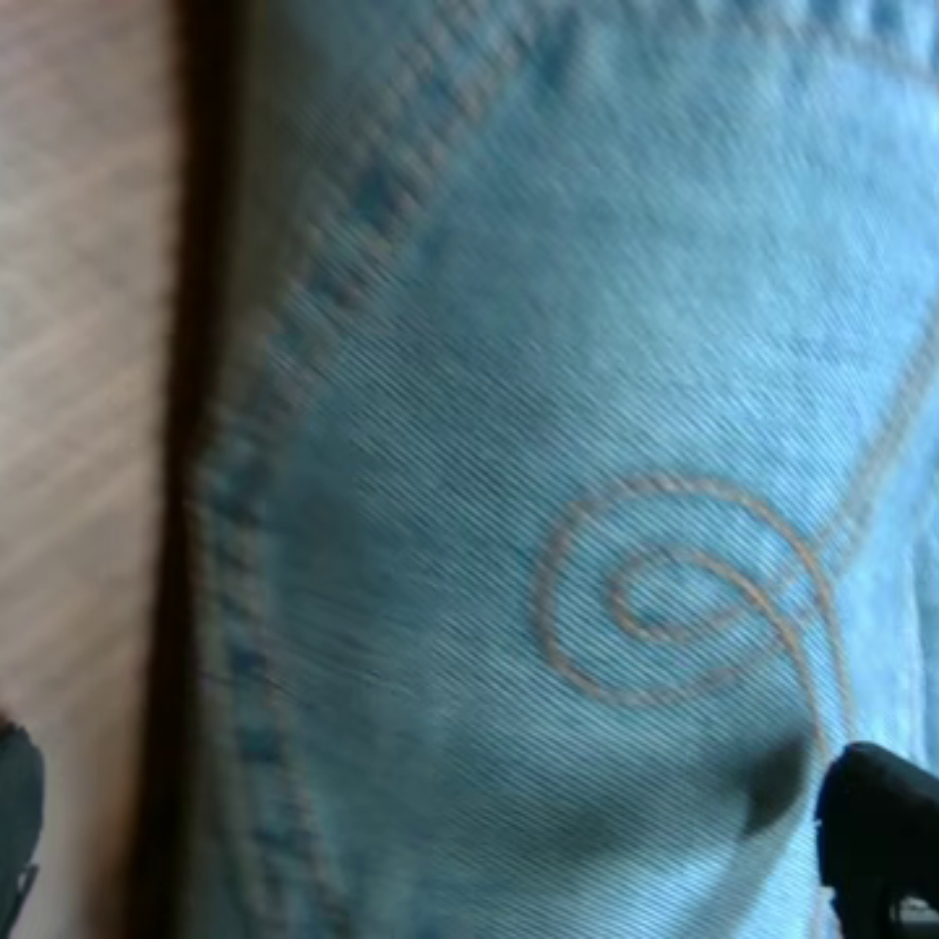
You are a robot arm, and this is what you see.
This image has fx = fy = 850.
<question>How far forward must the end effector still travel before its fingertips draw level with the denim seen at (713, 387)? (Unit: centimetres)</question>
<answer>approx. 1 cm</answer>
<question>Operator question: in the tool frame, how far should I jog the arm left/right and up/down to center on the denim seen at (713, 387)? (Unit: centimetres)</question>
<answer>right: 3 cm; up: 4 cm</answer>
